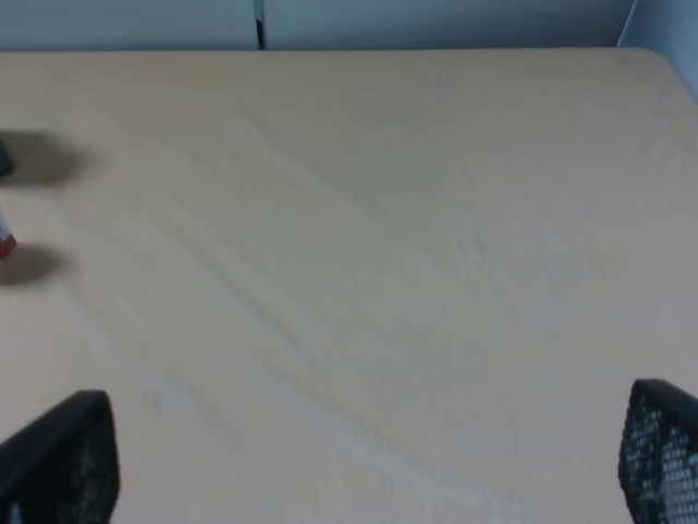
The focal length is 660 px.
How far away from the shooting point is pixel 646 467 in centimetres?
10.1

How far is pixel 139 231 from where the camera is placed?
1.647 ft

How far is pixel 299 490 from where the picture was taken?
0.380 meters

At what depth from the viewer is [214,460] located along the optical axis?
389 mm

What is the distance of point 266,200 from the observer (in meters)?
0.529

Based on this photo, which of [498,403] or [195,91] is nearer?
[498,403]

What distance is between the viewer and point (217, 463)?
15.29 inches

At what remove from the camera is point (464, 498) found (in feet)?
1.247

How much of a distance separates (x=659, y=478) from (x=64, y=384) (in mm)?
393

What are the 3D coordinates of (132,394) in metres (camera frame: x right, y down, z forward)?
(-0.136, 0.082, 0.415)

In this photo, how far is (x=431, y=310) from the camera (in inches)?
18.26

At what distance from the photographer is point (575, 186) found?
552mm

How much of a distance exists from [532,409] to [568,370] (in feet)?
0.133

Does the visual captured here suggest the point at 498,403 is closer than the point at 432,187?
Yes

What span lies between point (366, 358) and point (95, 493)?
1.136 feet

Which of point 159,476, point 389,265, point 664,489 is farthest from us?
point 389,265

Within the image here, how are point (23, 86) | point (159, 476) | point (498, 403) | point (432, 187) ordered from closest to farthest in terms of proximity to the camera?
1. point (159, 476)
2. point (498, 403)
3. point (432, 187)
4. point (23, 86)

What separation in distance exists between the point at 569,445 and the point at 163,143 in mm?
396

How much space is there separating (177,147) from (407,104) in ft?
0.693

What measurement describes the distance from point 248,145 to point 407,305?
210 mm

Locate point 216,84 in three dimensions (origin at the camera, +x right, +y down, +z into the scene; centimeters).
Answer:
(-12.6, -16.6, 62.3)

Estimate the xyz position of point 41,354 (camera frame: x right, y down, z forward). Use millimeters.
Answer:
(-199, 59, 431)

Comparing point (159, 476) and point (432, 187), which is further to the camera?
point (432, 187)
